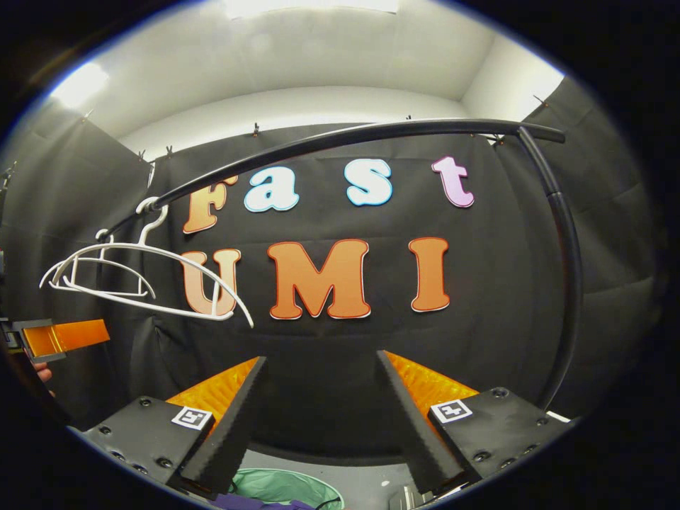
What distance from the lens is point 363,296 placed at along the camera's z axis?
0.814 metres

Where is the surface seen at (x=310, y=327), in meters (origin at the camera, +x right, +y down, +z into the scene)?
(-0.105, 0.306, 0.798)

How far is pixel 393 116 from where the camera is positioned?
1.599 meters

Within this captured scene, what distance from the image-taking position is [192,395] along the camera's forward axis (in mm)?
78

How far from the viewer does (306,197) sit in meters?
0.894

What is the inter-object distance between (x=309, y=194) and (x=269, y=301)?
513 mm

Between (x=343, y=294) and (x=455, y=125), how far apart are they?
717 mm

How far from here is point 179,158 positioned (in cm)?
97.6

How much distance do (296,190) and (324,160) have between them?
20.8 cm

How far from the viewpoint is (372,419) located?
0.702 m

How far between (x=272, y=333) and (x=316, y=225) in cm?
50.6

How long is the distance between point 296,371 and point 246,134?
1329 mm

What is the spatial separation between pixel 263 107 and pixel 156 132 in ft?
4.388

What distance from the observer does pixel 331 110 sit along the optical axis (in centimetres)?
159.4

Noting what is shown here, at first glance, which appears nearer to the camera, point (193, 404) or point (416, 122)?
point (193, 404)

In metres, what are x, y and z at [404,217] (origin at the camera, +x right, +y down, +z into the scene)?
(0.258, -0.171, 0.871)

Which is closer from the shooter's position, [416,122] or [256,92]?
[416,122]

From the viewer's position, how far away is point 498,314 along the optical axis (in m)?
0.791

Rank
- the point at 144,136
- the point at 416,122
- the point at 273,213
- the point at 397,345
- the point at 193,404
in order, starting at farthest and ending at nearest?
the point at 144,136 > the point at 273,213 > the point at 397,345 > the point at 416,122 > the point at 193,404

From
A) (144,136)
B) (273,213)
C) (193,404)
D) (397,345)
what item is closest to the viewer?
(193,404)

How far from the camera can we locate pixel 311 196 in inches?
35.23

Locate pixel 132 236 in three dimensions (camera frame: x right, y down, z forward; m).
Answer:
(-1.054, -0.122, 0.801)

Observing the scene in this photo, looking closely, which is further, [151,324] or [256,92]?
[256,92]
